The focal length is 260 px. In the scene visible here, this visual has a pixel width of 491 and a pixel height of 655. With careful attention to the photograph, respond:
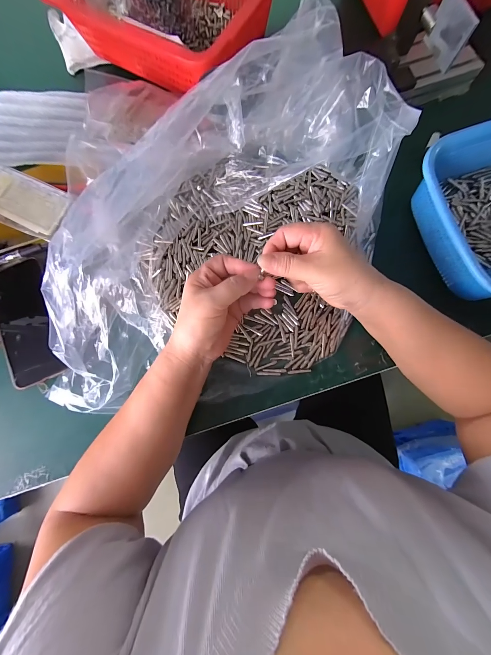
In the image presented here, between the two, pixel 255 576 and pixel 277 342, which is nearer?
pixel 255 576

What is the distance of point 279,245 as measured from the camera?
0.898 feet

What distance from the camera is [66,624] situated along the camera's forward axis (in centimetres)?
17.3

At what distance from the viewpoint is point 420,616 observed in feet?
0.492

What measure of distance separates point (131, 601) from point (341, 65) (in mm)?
517

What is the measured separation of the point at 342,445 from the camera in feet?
1.437

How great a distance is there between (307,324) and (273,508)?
0.660ft

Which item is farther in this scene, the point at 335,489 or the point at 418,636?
the point at 335,489

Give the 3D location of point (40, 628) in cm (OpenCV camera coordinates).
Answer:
(-13.5, 19.8, 17.5)

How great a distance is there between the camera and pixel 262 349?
337 mm

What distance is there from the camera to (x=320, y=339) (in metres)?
0.330

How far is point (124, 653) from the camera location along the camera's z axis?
0.160m

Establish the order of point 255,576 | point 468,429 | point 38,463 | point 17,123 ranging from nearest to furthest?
point 255,576
point 468,429
point 38,463
point 17,123

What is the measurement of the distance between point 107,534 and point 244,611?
147mm

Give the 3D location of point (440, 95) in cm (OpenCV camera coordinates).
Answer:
(29.4, -34.9, 39.2)

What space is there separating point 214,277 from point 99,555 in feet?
0.871

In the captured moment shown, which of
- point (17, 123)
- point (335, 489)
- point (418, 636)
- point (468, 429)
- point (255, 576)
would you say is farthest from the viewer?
point (17, 123)

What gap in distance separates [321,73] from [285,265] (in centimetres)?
21.7

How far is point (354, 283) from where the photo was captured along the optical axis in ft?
0.812

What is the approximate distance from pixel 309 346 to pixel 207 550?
0.732 feet

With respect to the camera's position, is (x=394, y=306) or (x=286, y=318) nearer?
(x=394, y=306)

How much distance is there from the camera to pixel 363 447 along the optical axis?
0.460m

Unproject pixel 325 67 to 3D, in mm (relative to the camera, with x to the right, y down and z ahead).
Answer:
(86, -279, 278)
